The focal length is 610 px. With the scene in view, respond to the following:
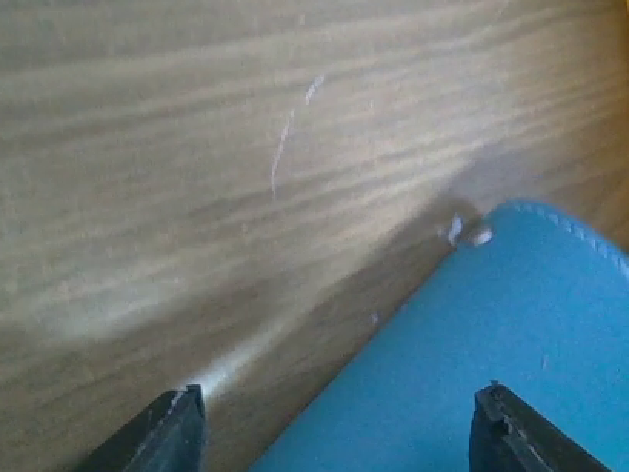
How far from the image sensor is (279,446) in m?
0.111

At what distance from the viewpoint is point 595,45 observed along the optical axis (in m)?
0.180

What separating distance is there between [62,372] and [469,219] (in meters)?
0.097

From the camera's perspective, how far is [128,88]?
8.8 cm

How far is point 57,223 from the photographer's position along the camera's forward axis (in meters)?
0.084

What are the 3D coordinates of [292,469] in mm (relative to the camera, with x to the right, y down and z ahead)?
(-4, 40, 105)

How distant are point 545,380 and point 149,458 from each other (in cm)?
7.0

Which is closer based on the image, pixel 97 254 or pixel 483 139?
pixel 97 254

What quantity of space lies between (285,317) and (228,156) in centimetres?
3.2

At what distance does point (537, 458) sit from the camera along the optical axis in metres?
0.069

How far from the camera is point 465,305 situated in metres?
0.121

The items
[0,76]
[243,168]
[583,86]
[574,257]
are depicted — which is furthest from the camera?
[583,86]

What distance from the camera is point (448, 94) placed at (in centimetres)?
13.6

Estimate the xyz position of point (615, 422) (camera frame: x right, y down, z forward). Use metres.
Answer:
(0.054, 0.033, 0.107)

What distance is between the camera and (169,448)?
0.273 feet

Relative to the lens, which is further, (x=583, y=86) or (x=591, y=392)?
(x=583, y=86)

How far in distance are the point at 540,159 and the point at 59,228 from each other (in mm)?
129

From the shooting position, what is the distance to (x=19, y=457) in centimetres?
8.4

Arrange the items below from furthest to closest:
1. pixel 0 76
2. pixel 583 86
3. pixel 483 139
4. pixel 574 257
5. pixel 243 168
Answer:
pixel 583 86 → pixel 483 139 → pixel 574 257 → pixel 243 168 → pixel 0 76

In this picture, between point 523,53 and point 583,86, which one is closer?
point 523,53

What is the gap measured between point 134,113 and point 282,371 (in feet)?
0.175

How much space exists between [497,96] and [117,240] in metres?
0.102

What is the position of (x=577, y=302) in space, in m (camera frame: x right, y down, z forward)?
(0.052, 0.013, 0.118)
